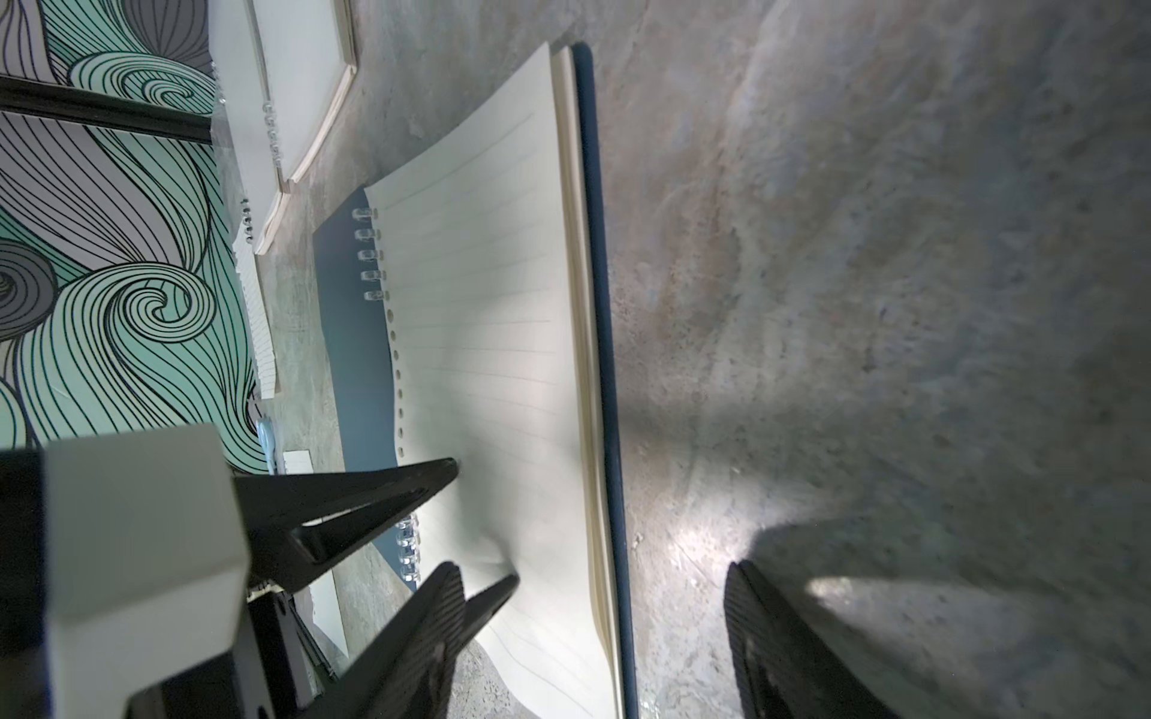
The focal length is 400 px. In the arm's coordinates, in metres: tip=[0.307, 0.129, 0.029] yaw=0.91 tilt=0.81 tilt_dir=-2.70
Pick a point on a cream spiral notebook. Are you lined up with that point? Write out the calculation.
Cream spiral notebook: pixel (481, 218)
Spot straight below the gripper: (659, 531)
Offset right in the picture ≈ -0.078 m
Offset up in the picture ≈ 0.090 m
Picture right, in the arm's axes = (cos(yaw), sin(yaw)) = (cos(0.91), sin(0.91)) = (0.614, 0.790)
Picture up, in the arm's axes = (-sin(yaw), cos(yaw)) = (-0.790, 0.614)
Move = offset right × picture right + offset up × picture up = -0.078 × (0.614, 0.790) + 0.090 × (-0.790, 0.614) = (-0.119, -0.006) m
Target = tip + move = (0.307, 0.129) + (-0.119, -0.006) = (0.188, 0.123) m
Distance to move = √((-0.119)² + (-0.006)²) = 0.119 m
Lined up (within 0.02 m)? 0.119 ≥ 0.02, so no
